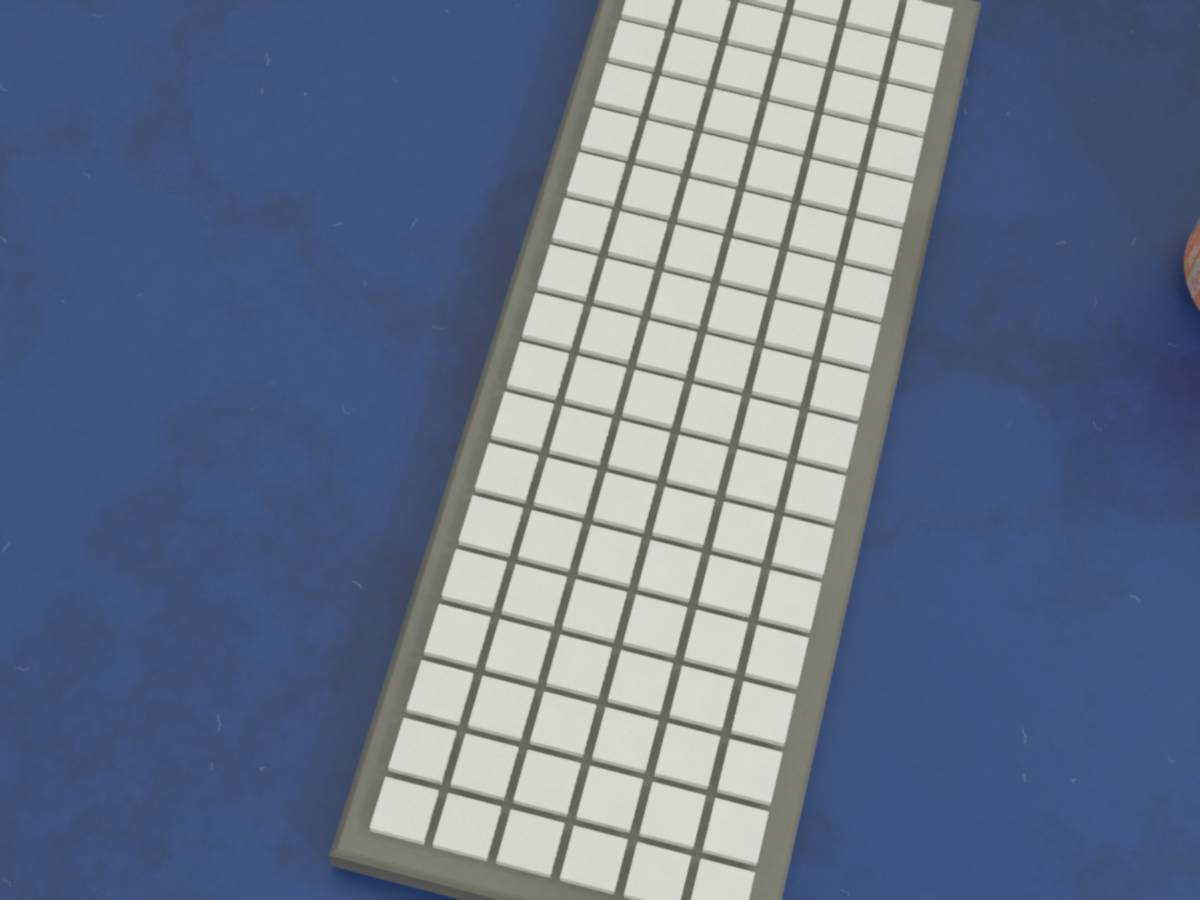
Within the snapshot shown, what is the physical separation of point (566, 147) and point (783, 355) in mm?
107

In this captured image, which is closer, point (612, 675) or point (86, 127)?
point (612, 675)

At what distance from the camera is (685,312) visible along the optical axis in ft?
2.551

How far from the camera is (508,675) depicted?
0.719 meters

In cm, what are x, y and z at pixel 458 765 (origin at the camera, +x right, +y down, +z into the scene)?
(-4.2, 9.3, 70.3)

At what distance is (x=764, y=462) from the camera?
754 mm

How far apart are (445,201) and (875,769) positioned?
24.2cm

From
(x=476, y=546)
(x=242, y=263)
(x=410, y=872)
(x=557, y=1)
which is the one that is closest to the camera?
(x=410, y=872)

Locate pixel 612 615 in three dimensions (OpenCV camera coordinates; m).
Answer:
(0.004, 0.050, 0.728)

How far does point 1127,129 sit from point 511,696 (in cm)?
30.9

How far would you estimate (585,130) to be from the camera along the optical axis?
812 millimetres

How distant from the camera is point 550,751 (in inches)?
27.95

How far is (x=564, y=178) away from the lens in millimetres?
802

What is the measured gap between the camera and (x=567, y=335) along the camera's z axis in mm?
771

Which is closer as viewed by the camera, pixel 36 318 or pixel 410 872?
pixel 410 872

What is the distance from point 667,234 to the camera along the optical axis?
0.794 meters

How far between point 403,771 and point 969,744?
6.83 inches

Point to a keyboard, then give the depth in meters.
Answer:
(667,461), 0.756 meters
